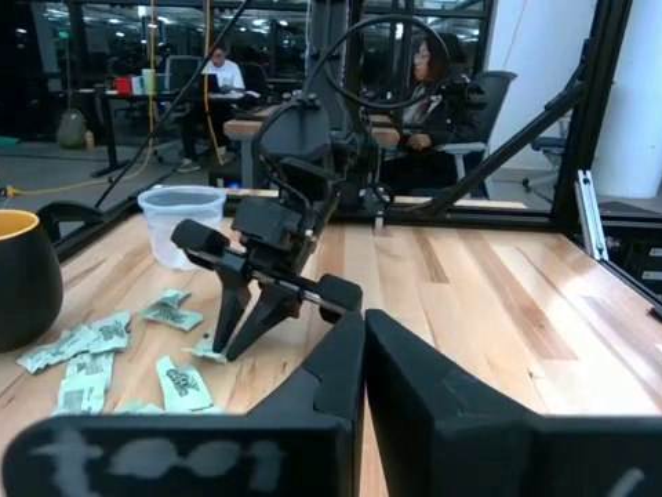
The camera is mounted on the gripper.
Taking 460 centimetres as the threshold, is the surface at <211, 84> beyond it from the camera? No.
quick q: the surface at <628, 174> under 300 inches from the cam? Yes.
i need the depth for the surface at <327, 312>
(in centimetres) About 42.6 centimetres.
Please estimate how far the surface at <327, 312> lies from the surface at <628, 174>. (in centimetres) About 489.6 centimetres.
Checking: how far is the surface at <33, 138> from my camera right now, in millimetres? About 4332 millimetres.
